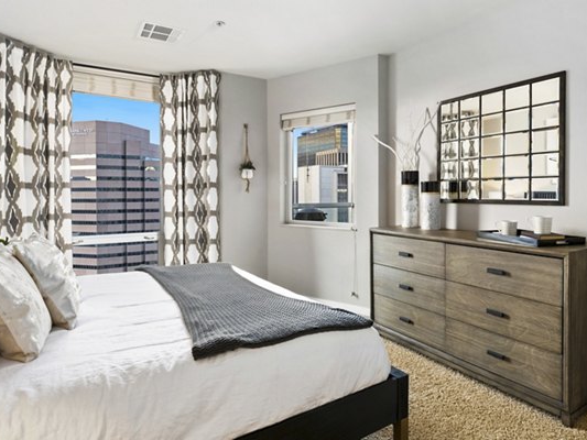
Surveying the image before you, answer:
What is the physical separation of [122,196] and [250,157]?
1378 mm

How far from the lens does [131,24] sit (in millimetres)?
3165

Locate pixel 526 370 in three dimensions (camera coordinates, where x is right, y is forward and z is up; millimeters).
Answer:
(1277, 2276, -822)

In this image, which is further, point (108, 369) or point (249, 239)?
point (249, 239)

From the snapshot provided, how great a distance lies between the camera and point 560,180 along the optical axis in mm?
2535

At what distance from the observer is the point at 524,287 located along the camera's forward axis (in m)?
2.26

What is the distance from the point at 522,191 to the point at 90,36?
3453mm

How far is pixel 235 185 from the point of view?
14.8 ft

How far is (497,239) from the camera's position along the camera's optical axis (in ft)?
8.14

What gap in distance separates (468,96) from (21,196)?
367 cm

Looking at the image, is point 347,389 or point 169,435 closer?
point 169,435

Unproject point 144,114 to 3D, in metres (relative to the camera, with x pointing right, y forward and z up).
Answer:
(-1.57, 4.46, 1.11)

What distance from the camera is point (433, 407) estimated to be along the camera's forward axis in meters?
2.28

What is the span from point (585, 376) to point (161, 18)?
3.50 metres

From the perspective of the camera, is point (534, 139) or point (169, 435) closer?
point (169, 435)

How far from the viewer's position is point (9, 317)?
143 centimetres

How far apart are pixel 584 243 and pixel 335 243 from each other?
2.23m

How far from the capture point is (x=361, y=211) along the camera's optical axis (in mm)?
3973

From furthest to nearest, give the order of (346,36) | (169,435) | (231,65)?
(231,65)
(346,36)
(169,435)

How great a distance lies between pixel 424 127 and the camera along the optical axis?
3492 millimetres

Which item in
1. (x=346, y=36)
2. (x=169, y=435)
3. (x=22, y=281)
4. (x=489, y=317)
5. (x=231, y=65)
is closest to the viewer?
(x=169, y=435)

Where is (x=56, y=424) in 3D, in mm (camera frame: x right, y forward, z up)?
(-681, 1218, -588)

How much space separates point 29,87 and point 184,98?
1.35m
